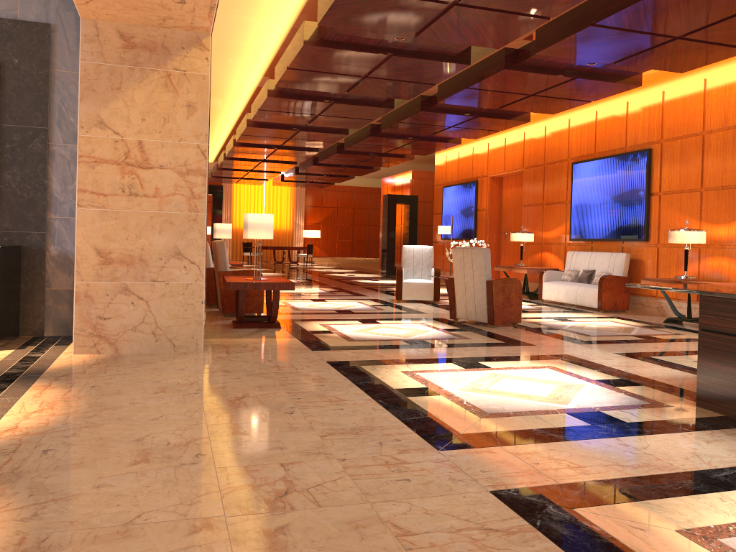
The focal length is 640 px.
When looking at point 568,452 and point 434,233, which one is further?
point 434,233

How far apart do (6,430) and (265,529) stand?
5.73ft

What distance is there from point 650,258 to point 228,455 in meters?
8.70

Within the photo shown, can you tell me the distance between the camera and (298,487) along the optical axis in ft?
8.29

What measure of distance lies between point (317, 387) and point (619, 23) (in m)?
4.86

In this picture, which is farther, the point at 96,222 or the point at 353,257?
the point at 353,257

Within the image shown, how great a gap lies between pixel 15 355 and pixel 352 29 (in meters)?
4.55

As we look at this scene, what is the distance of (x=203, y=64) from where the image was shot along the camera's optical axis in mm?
5454

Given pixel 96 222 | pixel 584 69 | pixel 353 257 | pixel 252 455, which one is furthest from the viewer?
pixel 353 257

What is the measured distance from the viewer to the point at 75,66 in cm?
614

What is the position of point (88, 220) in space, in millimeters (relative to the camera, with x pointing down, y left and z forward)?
(-247, 2285, 5211)

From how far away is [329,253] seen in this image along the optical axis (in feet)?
101

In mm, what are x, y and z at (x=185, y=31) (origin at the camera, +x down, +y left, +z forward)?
(-1860, 1552, 5404)

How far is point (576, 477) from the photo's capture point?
273 cm

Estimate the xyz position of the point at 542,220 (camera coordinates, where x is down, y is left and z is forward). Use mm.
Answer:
(-609, -3514, 12842)

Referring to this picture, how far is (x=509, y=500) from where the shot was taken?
246cm

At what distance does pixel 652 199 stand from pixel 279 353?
7.01 m

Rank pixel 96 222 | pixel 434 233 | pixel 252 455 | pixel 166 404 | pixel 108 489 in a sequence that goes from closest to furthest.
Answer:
pixel 108 489
pixel 252 455
pixel 166 404
pixel 96 222
pixel 434 233

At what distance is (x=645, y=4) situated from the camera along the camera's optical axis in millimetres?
5957

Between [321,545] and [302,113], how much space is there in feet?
33.0

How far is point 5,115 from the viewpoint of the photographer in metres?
5.95

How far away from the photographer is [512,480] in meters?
2.67

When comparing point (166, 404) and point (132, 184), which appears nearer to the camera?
point (166, 404)
